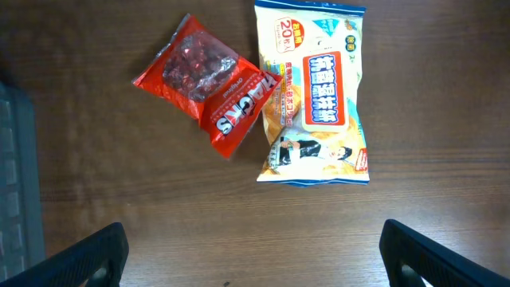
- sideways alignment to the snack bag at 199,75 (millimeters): 64 to the left
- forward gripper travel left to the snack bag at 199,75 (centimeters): 23.3
